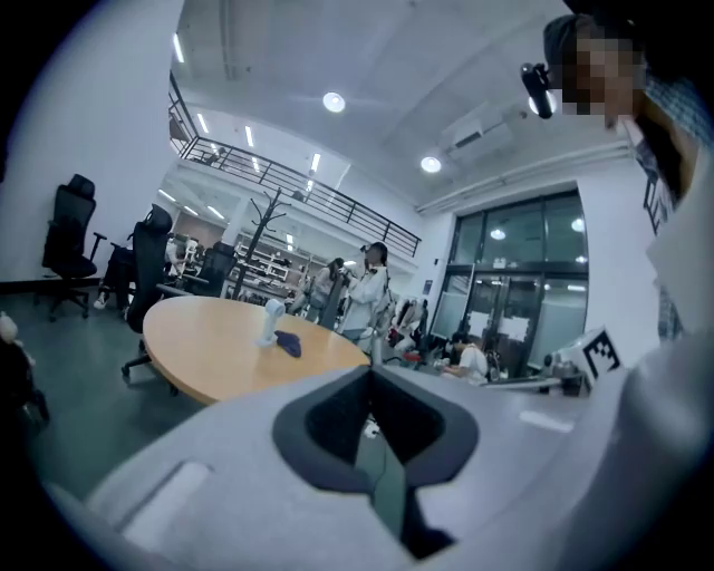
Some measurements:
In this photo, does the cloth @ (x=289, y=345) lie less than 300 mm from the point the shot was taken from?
No
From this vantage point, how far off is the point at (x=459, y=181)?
379 cm
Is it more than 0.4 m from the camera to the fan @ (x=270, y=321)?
Yes
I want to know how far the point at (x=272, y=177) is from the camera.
345 cm
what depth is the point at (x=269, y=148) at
418 cm
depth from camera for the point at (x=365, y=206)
428 cm
